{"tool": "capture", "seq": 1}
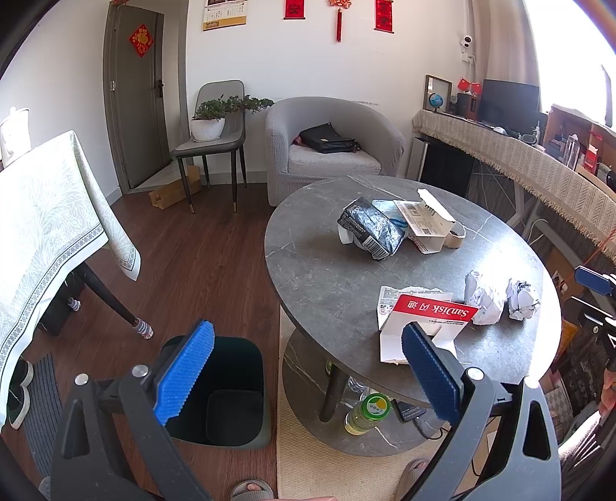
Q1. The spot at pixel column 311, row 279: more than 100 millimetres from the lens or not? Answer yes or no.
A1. Yes

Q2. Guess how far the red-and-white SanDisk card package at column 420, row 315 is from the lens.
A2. 165 millimetres

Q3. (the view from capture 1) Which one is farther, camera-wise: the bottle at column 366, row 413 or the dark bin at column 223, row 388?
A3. The dark bin

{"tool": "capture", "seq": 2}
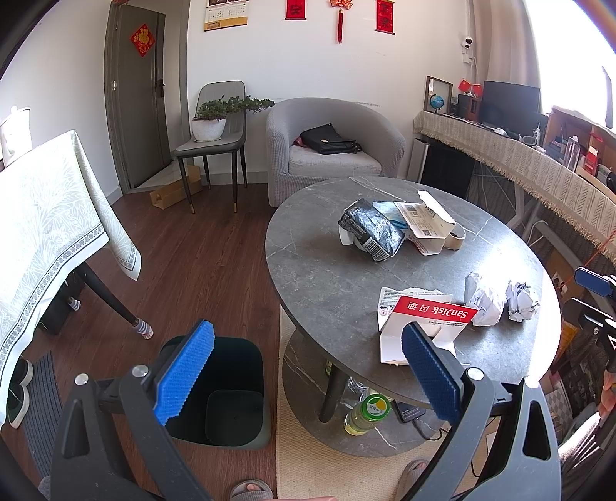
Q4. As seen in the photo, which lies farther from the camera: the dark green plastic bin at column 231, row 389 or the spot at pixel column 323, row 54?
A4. The spot at pixel column 323, row 54

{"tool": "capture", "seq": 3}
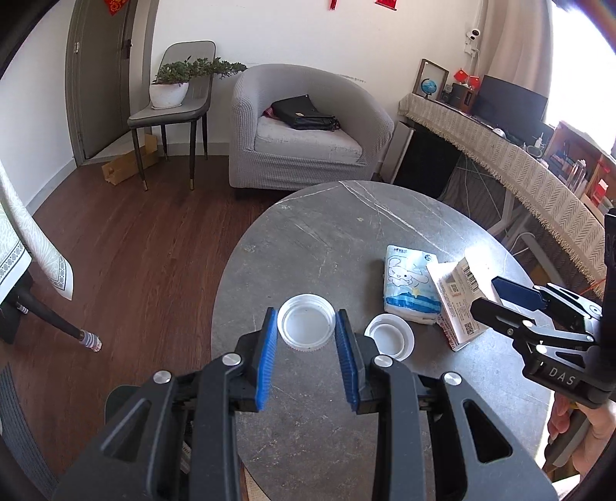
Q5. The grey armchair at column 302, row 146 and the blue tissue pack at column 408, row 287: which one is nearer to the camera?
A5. The blue tissue pack

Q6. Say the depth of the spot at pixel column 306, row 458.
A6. 103 millimetres

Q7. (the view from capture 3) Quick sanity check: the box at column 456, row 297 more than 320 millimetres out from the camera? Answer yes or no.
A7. No

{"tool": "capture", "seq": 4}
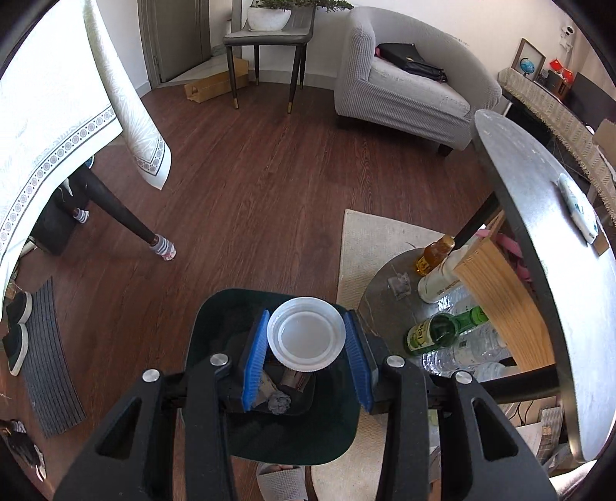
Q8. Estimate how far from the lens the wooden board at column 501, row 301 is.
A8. 212 millimetres

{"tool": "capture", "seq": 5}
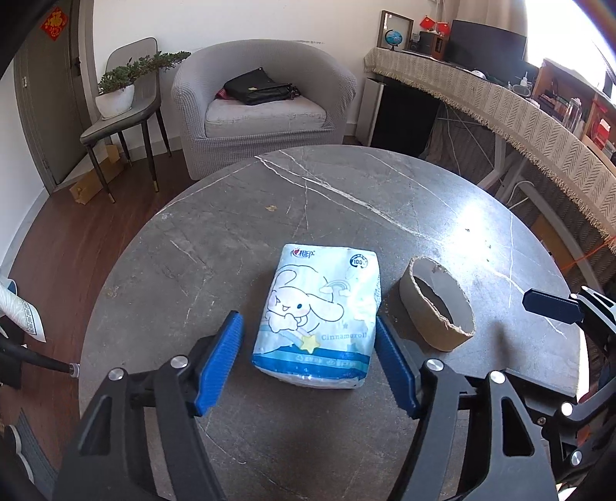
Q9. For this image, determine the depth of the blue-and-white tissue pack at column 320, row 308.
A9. 111 millimetres

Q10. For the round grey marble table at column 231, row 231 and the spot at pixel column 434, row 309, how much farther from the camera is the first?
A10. 52 millimetres

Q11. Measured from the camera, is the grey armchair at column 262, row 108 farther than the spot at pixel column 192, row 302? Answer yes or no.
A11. Yes

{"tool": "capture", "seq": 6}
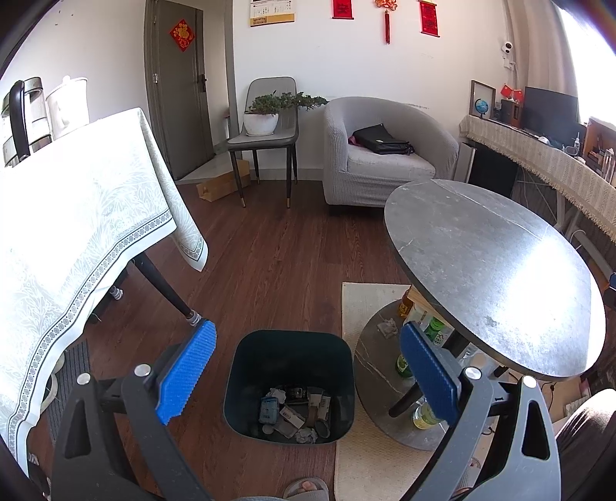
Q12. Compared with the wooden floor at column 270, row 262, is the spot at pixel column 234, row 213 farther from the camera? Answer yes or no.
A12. Yes

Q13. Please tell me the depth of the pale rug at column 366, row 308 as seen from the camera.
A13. 830 millimetres

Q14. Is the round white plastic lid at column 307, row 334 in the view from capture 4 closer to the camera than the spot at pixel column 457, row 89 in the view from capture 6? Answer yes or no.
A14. Yes

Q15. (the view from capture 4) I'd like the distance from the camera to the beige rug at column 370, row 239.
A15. 708 millimetres

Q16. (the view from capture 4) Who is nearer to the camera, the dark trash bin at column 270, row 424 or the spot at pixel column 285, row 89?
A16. The dark trash bin at column 270, row 424

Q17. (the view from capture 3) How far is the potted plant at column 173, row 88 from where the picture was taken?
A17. 811 millimetres

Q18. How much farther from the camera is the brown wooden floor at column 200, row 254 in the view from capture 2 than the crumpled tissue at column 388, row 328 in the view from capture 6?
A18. 465 millimetres

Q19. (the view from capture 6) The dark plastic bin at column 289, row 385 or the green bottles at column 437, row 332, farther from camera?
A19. The dark plastic bin

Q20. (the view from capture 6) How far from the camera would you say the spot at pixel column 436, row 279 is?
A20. 222 millimetres

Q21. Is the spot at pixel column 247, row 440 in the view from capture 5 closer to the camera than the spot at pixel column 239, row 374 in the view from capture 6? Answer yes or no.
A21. Yes

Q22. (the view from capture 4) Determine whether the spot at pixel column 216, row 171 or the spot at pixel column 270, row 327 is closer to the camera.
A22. The spot at pixel column 270, row 327

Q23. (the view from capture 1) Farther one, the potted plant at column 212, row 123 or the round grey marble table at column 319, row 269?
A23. The potted plant

